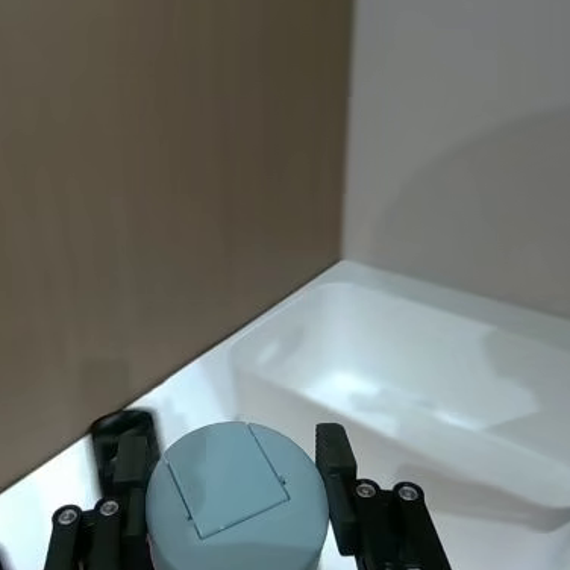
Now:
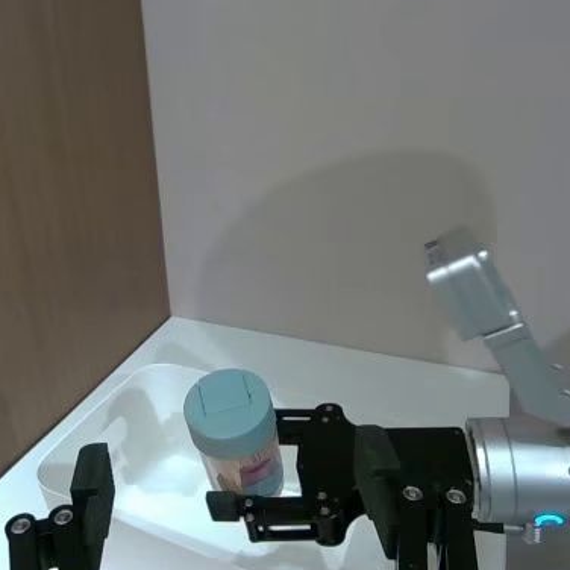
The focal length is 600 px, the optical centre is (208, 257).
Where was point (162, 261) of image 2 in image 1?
[341, 202]
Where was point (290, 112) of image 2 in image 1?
[501, 52]
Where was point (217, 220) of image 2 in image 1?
[404, 163]
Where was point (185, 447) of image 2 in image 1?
[355, 368]
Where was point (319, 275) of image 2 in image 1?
[507, 227]
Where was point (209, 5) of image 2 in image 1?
out of view
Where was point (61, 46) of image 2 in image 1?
out of view
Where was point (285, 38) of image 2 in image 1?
out of view
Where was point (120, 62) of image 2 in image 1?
out of view
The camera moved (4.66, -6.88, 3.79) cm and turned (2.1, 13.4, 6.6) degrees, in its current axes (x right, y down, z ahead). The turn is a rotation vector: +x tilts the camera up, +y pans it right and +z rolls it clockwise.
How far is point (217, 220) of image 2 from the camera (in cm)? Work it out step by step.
Same point in image 1: (404, 163)
Lens distortion: small
Without the rotation = (404, 163) rotated by (-2.1, -13.4, -6.6) degrees = (247, 176)
Parallax in y = 176 - 220 = -44 px
Pixels from centre = 176 - 257 = -81 px
Depth = (focal length * move down - pixels from centre * move ahead) / parallax = (600 * (-6.88) - (-81) * 3.79) / (-44) = (-4128 - (-306.99)) / (-44) = -3821.01 / (-44) = 86.8 cm
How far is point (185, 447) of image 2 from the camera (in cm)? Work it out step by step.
Same point in image 1: (355, 368)
Lens distortion: small
Without the rotation = (355, 368) rotated by (-2.1, -13.4, -6.6) degrees = (225, 378)
Parallax in y = 378 - 447 = -69 px
Pixels from centre = 378 - 257 = 121 px
Depth = (focal length * move down - pixels from centre * move ahead) / parallax = (600 * (-6.88) - 121 * 3.79) / (-69) = (-4128 - 458.59) / (-69) = -4586.59 / (-69) = 66.5 cm
